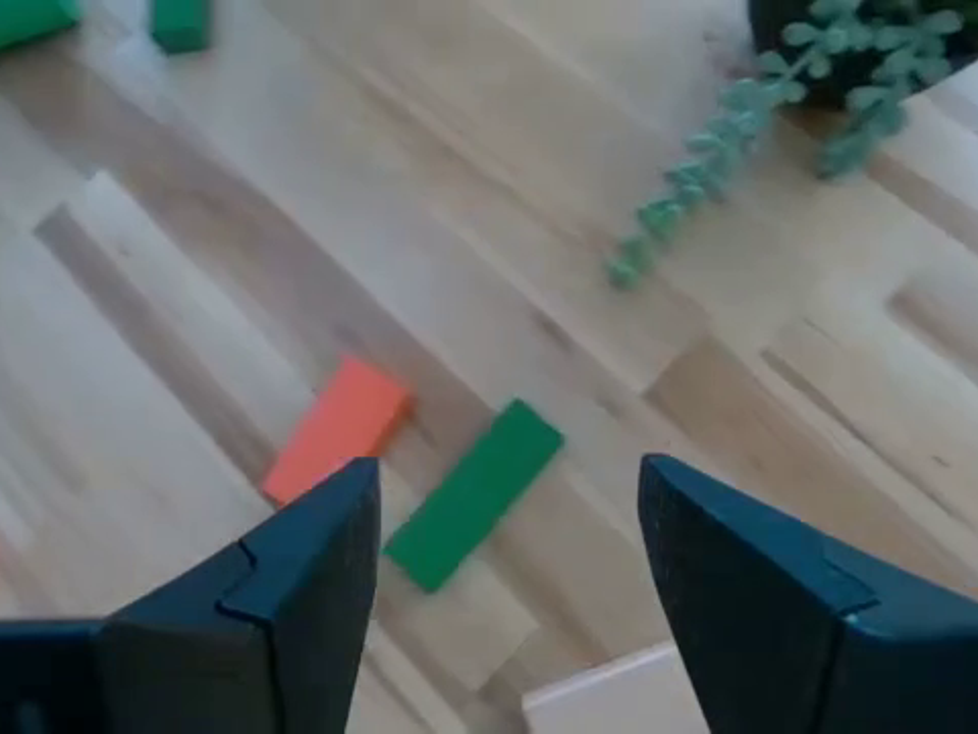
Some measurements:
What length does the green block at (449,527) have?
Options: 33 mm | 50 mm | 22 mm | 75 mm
75 mm

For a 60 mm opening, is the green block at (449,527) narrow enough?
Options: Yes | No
Yes

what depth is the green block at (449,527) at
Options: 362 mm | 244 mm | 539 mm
244 mm

